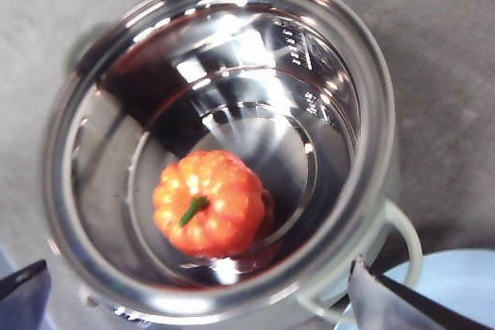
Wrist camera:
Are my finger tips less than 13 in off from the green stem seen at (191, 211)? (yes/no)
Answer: Yes.
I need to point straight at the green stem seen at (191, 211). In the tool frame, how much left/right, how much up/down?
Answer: Left: 0.2 in, down: 1.6 in.
